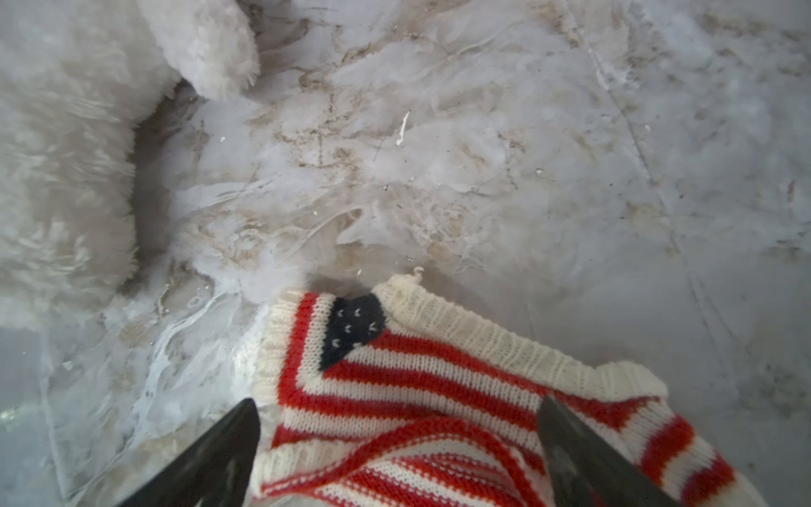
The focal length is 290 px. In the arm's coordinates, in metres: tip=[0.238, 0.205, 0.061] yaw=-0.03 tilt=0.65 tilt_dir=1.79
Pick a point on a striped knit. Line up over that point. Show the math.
Striped knit: pixel (409, 407)
Spot straight below the gripper: (412, 380)
Error right in the picture ≈ -0.002 m
Error up in the picture ≈ -0.012 m
Picture right, in the arm's axes = (cos(yaw), sin(yaw)) = (cos(-0.03), sin(-0.03)) = (1.000, -0.030)
Picture up, in the arm's axes = (-sin(yaw), cos(yaw)) = (0.030, 1.000)
Move = error right × picture right + error up × picture up = -0.002 × (1.000, -0.030) + (-0.012) × (0.030, 1.000) = (-0.002, -0.012) m
New position = tip + move = (0.238, 0.205) + (-0.002, -0.012) = (0.236, 0.193) m
Distance to move = √((-0.002)² + (-0.012)²) = 0.012 m
Lined up before moving (within 0.02 m)? 0.012 < 0.02, so yes
